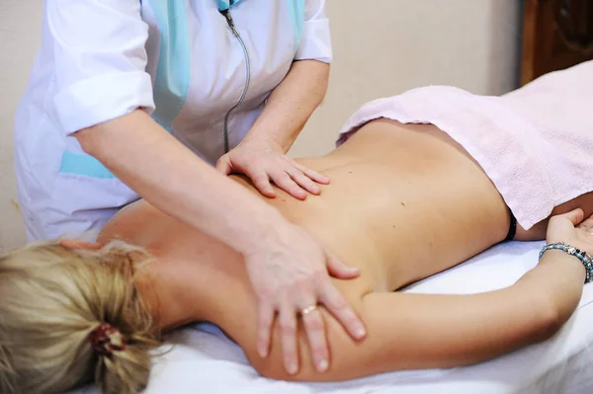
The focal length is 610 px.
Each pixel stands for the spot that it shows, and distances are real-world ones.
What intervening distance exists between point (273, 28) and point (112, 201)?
1.57 ft

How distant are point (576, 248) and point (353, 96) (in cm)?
158

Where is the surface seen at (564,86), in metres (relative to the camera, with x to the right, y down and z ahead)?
(0.65, -0.27, 1.47)

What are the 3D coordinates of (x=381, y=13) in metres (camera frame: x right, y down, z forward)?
(0.35, -0.76, 2.53)

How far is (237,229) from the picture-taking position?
33.3 inches

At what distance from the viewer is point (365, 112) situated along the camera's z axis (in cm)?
140

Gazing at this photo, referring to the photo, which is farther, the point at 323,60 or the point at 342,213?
the point at 323,60

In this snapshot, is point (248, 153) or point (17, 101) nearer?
point (248, 153)

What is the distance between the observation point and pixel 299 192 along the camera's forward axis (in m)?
1.07

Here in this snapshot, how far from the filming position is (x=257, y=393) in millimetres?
860

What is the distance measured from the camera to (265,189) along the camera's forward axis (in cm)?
107

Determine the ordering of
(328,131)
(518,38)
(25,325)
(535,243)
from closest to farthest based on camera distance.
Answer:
(25,325) < (535,243) < (328,131) < (518,38)

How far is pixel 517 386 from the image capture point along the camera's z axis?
0.87 metres

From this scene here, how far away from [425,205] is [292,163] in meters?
0.26

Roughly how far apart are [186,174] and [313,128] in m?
1.64

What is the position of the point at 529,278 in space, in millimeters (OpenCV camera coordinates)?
(368, 130, 964)

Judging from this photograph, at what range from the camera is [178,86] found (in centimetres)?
115

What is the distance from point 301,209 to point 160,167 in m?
0.27

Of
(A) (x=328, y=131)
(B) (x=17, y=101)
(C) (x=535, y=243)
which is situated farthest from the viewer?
(A) (x=328, y=131)

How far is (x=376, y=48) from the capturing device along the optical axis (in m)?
2.55

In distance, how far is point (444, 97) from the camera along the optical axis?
4.33 ft

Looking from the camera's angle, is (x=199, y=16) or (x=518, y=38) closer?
(x=199, y=16)

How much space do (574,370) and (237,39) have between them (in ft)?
2.75
